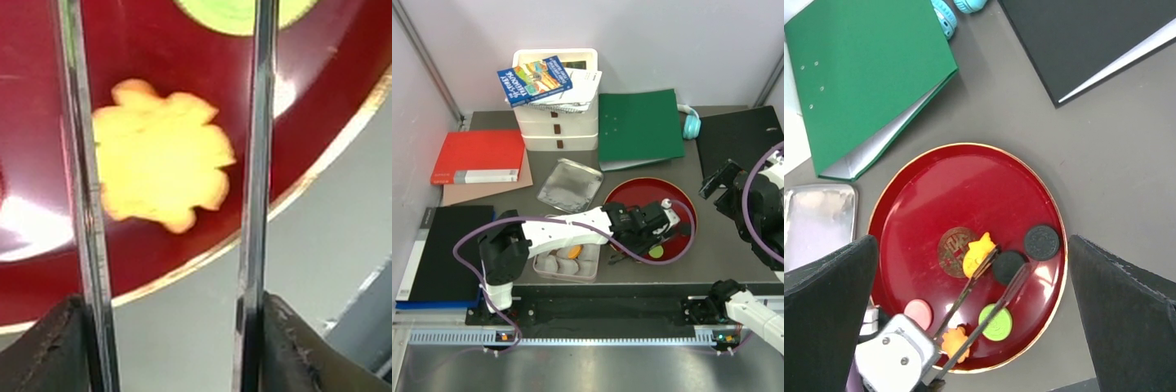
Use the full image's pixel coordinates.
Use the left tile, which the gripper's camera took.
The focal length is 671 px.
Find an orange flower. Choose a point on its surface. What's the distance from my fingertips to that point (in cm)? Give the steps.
Where the fingertips would meet: pixel (172, 311), depth ≈ 14.9 cm
Orange flower: pixel (159, 156), depth ≈ 18.9 cm
Forward = object depth - fingertip depth = 18.9 - 14.9 = 4.0 cm
Right of the fingertips ≈ -0.3 cm
Down from the fingertips ≈ -3.8 cm
Total distance = √(forward² + right² + down²) = √(4.0² + (-0.3)² + (-3.8)²) = 5.5 cm
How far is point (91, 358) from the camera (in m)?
0.138
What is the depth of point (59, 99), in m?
0.195
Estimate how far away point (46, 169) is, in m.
0.205
